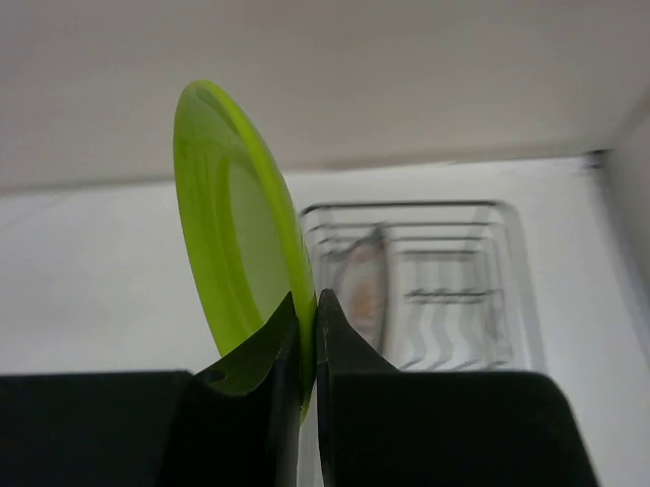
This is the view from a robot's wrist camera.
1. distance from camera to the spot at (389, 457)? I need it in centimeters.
3.0
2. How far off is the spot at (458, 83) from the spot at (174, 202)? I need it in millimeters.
467
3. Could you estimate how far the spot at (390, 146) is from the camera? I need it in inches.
23.9
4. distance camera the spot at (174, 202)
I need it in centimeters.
66.2
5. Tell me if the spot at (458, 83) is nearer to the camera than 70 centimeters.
yes
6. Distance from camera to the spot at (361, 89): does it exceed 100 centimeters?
no
